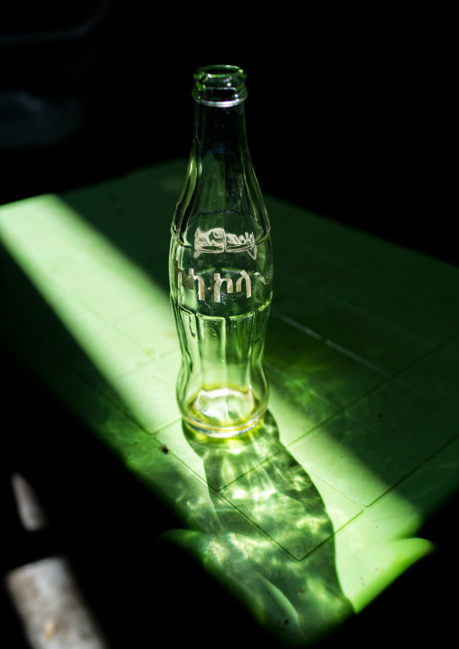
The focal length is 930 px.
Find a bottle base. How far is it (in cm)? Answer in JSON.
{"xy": [222, 412], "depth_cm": 61.9}
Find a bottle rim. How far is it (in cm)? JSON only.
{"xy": [220, 85], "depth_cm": 51.8}
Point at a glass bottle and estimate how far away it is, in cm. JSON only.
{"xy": [220, 266], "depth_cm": 60.0}
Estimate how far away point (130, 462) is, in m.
0.59
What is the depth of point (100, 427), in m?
0.61
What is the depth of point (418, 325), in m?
0.72
